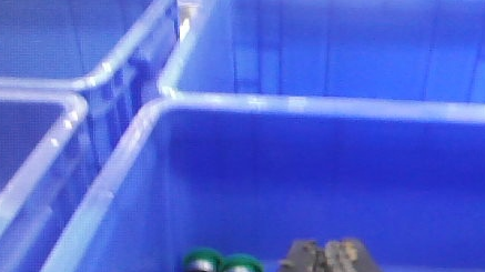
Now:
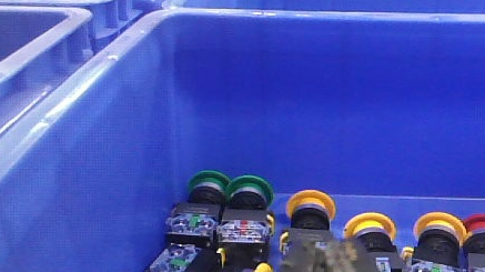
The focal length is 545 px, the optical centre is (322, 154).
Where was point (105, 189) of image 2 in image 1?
out of view
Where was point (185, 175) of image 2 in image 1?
[180, 252]
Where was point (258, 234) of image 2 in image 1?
out of view
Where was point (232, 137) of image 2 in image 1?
[225, 213]
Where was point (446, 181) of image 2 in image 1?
[431, 256]
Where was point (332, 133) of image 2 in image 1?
[322, 213]
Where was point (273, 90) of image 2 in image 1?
[266, 175]
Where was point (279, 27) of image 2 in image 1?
[272, 121]
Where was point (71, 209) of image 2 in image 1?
out of view
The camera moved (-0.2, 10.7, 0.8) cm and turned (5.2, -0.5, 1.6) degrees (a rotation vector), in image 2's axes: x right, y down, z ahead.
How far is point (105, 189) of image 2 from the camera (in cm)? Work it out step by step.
In image 1: out of view, so can't triangulate
Estimated depth ~ 29.0 cm
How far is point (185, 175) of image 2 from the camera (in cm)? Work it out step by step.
In image 1: (180, 252)
Lens distortion: small
Without the rotation = (180, 252) rotated by (-5.2, 0.5, -1.6) degrees = (186, 308)
Parallax in y = 308 - 175 = 133 px
Pixels from centre = 308 - 154 = 154 px
Depth = (focal length * move down - pixels from centre * move ahead) / parallax = (545 * 10.7 - 154 * 0.8) / 133 = (5831.5 - 123.2) / 133 = 5708.3 / 133 = 42.9 cm
